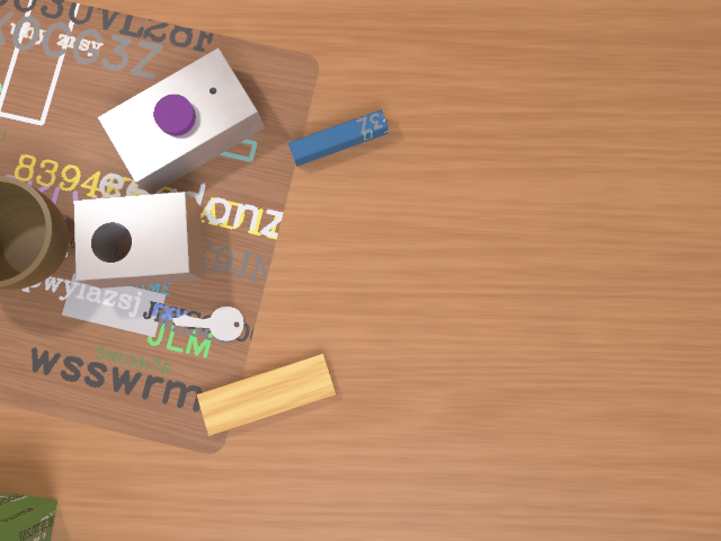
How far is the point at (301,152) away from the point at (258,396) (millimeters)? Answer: 168 mm.
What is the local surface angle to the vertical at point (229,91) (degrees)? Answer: 90°.
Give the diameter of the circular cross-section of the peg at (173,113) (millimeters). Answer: 26 mm.
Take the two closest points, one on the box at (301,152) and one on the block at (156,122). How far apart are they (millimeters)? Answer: 25 mm.
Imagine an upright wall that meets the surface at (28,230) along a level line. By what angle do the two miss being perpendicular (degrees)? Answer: 0°.
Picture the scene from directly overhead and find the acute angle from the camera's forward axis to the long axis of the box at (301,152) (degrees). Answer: 75°.
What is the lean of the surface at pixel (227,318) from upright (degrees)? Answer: 90°.
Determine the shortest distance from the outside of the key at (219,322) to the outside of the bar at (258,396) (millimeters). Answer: 28 mm.
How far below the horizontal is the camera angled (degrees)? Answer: 83°.
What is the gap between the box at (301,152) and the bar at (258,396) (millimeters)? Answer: 133 mm.
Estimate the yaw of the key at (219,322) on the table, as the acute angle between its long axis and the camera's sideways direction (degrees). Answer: 13°.
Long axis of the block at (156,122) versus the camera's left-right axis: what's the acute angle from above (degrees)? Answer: 31°.
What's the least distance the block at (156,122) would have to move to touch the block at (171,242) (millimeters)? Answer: 11 mm.
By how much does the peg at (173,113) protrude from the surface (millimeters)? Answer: 8 mm.
